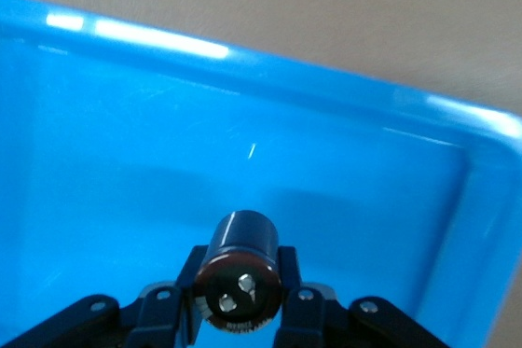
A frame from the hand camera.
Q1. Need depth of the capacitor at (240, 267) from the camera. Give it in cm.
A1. Approx. 13.0 centimetres.

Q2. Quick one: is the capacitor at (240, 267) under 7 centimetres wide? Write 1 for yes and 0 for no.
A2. 1

